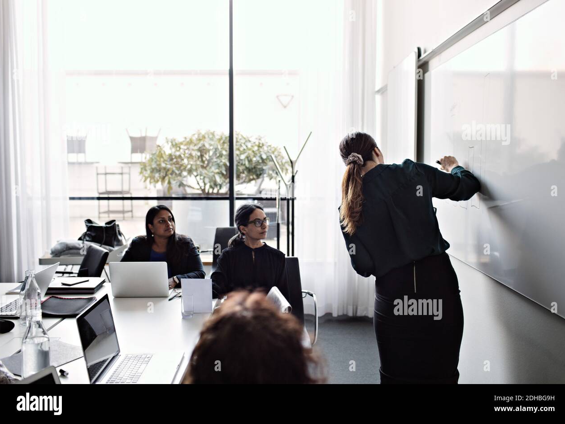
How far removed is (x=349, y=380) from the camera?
330 cm

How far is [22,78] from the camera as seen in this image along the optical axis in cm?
484

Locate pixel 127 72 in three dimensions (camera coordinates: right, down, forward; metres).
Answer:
(-1.61, -1.44, 5.01)

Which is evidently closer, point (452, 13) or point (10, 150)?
point (452, 13)

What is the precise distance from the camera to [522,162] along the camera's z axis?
1730 millimetres

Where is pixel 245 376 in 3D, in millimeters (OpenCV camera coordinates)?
(-65, 286, 838)

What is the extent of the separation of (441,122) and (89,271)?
2643mm

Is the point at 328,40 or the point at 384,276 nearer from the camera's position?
the point at 384,276

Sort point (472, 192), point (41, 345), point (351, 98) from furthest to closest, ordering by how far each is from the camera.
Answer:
point (351, 98)
point (472, 192)
point (41, 345)

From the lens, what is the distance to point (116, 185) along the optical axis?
514 cm

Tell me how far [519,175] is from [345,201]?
30.0 inches

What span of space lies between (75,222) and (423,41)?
393 cm

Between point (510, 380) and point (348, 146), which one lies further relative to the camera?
point (348, 146)

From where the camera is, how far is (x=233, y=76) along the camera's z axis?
16.4ft

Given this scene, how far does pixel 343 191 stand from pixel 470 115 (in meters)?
0.68

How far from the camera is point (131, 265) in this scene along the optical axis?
9.28ft

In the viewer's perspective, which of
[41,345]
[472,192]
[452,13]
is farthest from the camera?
[452,13]

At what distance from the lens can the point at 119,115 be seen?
5066mm

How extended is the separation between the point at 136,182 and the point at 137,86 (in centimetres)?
100

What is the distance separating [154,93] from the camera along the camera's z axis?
5.04m

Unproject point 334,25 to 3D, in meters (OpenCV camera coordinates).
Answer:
(0.51, -1.82, 4.69)

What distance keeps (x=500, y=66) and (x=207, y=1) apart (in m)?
3.78

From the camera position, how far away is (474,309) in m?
2.35
